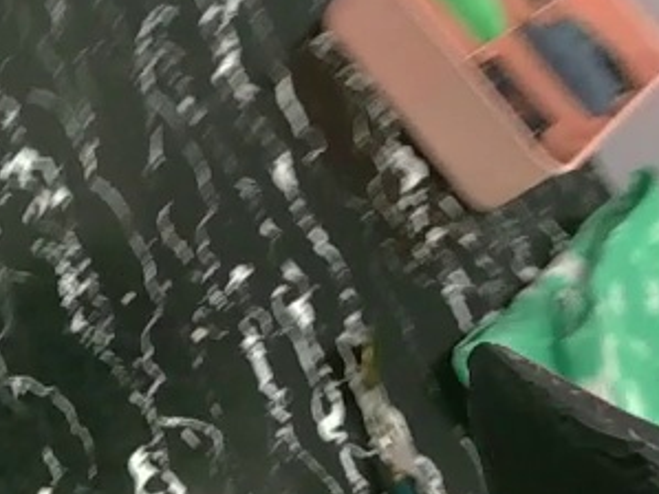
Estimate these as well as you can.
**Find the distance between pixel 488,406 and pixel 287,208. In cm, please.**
approximately 47.0 cm

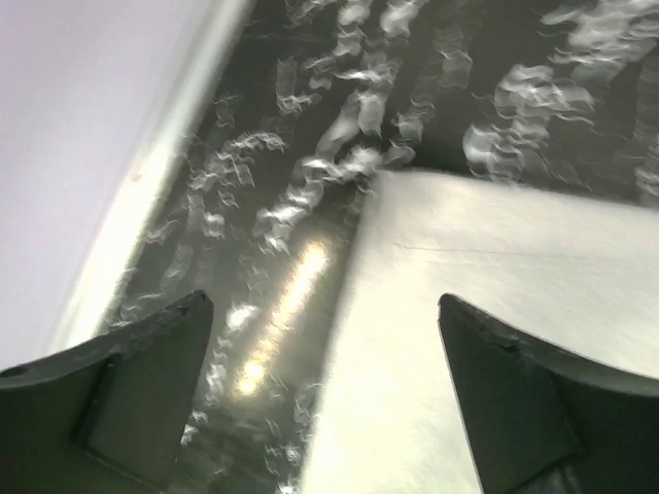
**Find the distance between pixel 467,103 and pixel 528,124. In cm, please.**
approximately 4.7 cm

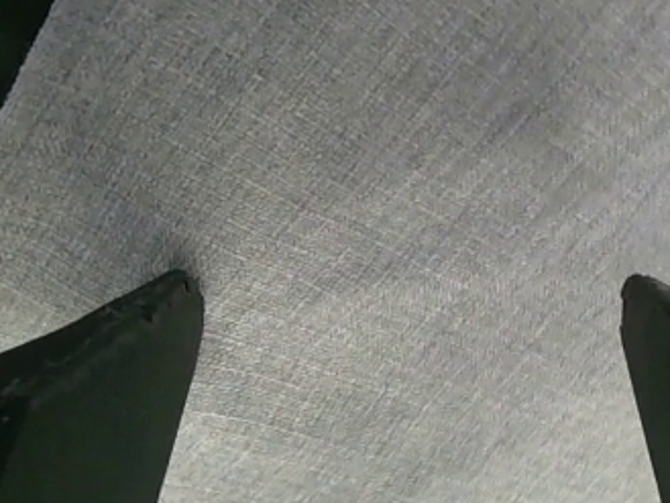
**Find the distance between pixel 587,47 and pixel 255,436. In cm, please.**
approximately 11.1 cm

